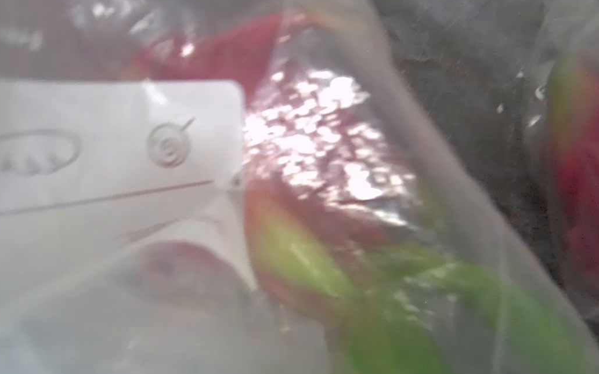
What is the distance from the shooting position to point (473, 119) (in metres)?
0.223

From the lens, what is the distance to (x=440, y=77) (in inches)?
9.11

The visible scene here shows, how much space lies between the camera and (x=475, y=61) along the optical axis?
0.233 metres

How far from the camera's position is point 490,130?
0.221 metres

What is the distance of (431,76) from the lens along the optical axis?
0.761ft

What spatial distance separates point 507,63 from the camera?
0.231 metres
